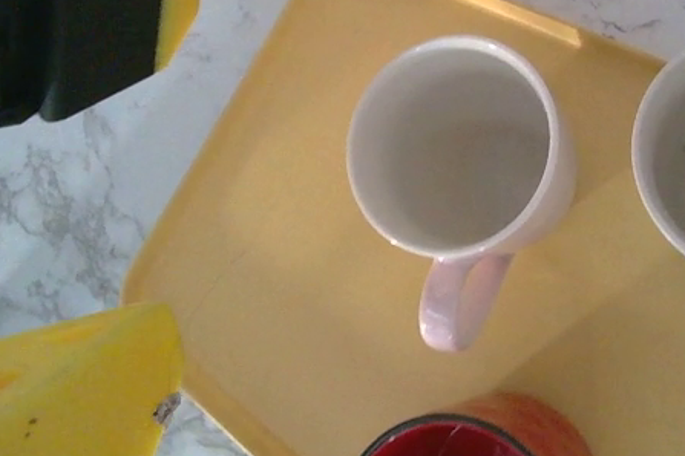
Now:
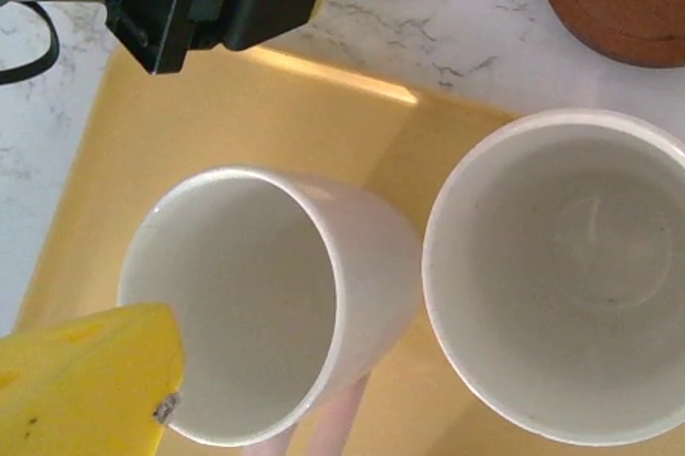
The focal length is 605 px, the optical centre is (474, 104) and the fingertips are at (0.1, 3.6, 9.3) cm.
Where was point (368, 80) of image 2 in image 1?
[544, 20]
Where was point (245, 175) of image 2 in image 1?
[478, 46]
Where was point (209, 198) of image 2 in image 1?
[431, 64]
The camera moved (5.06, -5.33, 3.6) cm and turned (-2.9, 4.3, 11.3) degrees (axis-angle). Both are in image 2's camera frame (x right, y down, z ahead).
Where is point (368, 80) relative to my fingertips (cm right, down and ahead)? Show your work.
Same point in image 1: (544, 20)
Lens distortion: small
Corrected for the turn = (544, 20) rotated by (2.9, -4.3, -11.3) degrees = (478, -19)
Disparity in x = 478 - 368 = 110 px
Pixels from centre = 478 - 474 = 4 px
Depth = (focal length * move right - pixels from centre * move ahead) / disparity = (605 * 5.06 - 4 * 3.6) / 110 = (3061.3 - 14.4) / 110 = 3046.9 / 110 = 27.7 cm
Right of the camera = (x - centre x) * depth / focal length = (368 - 474) * 27.7 / 605 = -4.9 cm
Down from the camera = (y - centre y) * depth / focal length = (80 - 104) * 27.7 / 605 = -1.1 cm
From the fingertips = (right, down, depth) - fingertips = (-4.9, -1.1, 27.7) - (0.1, 3.6, 9.3) = (-5.0, -4.7, 18.4) cm
Between the fingers? no
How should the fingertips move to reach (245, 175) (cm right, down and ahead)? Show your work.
Same point in image 1: (478, 46)
Lens distortion: small
Corrected for the turn = (478, 46) rotated by (2.9, -4.3, -11.3) degrees = (418, 20)
Disparity in x = 418 - 245 = 173 px
Pixels from centre = 418 - 474 = -56 px
Depth = (focal length * move right - pixels from centre * move ahead) / disparity = (605 * 5.06 - (-56) * 3.6) / 173 = (3061.3 - (-201.6)) / 173 = 3262.9 / 173 = 18.9 cm
Right of the camera = (x - centre x) * depth / focal length = (245 - 474) * 18.9 / 605 = -7.2 cm
Down from the camera = (y - centre y) * depth / focal length = (175 - 104) * 18.9 / 605 = 2.2 cm
From the fingertips = (right, down, depth) - fingertips = (-7.2, 2.2, 18.9) - (0.1, 3.6, 9.3) = (-7.3, -1.4, 9.6) cm
Between the fingers? no
